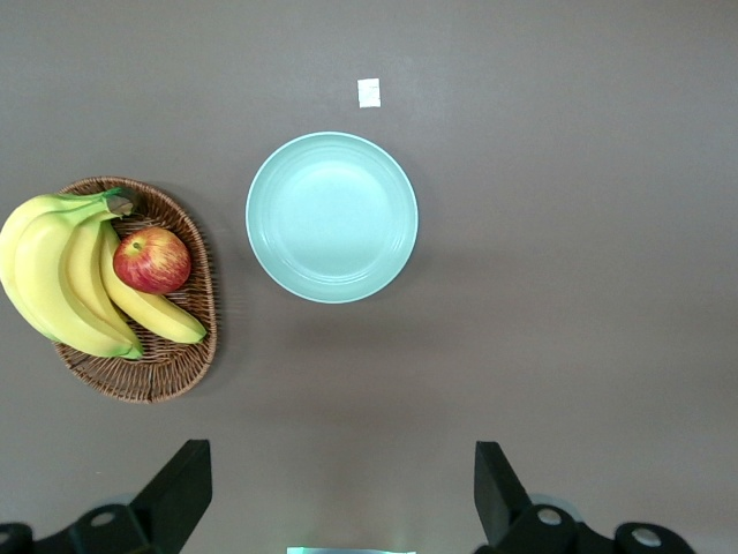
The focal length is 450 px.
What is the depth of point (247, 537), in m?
0.661
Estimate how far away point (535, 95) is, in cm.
50.0
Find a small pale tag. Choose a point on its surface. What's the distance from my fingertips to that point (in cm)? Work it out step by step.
Where the fingertips would meet: at (344, 451), depth ≈ 16.4 cm
Small pale tag: at (369, 92), depth ≈ 50.1 cm
Ahead = object depth − fingertip depth = 50.1 − 16.4 = 33.7 cm
Right of the fingertips ≈ 0.7 cm
Down from the fingertips ≈ -27.5 cm
Distance = √(ahead² + right² + down²) = √(33.7² + 0.7² + (-27.5)²) = 43.5 cm
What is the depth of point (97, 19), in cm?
48.2
